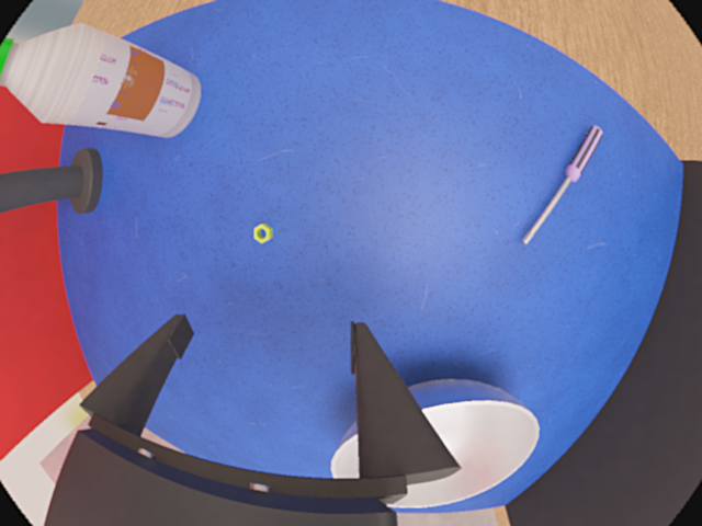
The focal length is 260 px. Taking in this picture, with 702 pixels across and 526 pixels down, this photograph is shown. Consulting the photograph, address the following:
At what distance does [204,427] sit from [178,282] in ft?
0.788

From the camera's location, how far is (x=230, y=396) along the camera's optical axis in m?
0.252

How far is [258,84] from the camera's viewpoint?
165 mm

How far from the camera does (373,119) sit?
0.166m

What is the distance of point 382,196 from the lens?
0.180 metres

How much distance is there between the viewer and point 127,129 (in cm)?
13.1

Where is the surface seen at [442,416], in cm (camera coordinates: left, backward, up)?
(-9.6, -22.3, -16.1)

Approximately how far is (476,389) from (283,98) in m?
0.260

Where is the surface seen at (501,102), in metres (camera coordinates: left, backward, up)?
(-0.119, -0.149, 0.126)

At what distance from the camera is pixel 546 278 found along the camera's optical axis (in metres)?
0.180

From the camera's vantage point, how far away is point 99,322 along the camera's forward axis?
0.266 metres

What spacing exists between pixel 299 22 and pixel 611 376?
546 mm

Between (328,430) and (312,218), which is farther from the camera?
(328,430)

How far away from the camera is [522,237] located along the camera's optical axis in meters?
0.175

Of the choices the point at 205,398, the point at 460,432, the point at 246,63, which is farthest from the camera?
the point at 205,398

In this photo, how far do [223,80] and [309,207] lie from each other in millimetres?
146

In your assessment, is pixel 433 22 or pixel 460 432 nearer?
pixel 433 22
